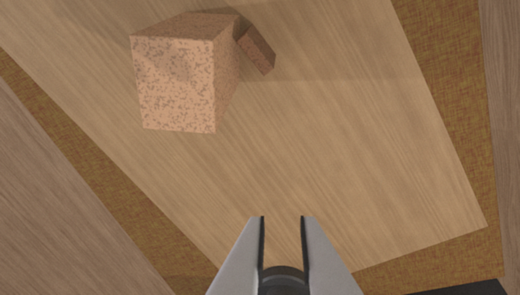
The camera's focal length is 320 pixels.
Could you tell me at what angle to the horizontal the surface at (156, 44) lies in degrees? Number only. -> 0
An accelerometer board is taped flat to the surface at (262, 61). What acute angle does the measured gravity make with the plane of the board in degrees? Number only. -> 89
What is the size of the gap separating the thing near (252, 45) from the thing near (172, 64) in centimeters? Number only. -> 0.4
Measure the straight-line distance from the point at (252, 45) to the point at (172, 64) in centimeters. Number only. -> 8.6
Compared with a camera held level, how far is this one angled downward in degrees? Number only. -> 60
